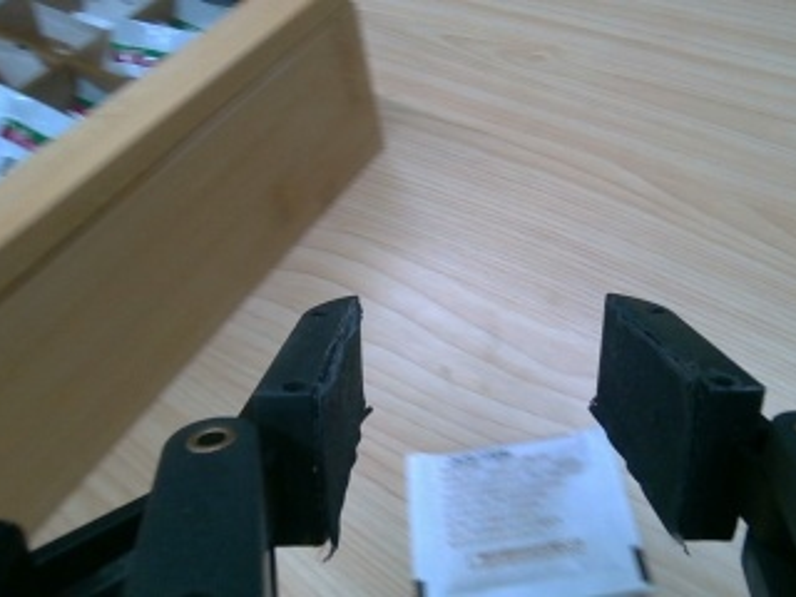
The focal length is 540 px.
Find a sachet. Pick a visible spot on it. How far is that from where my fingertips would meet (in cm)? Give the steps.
Where the fingertips would meet: pixel (479, 330), depth ≈ 11.2 cm
Sachet: pixel (521, 513), depth ≈ 17.2 cm
Ahead = object depth - fingertip depth = 17.2 - 11.2 = 6.0 cm
Right of the fingertips ≈ 1.8 cm
Down from the fingertips ≈ 6.2 cm
Total distance = √(ahead² + right² + down²) = √(6.0² + 1.8² + 6.2²) = 8.8 cm
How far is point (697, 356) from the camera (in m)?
0.077
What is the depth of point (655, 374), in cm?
8.0
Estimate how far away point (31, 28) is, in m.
0.242
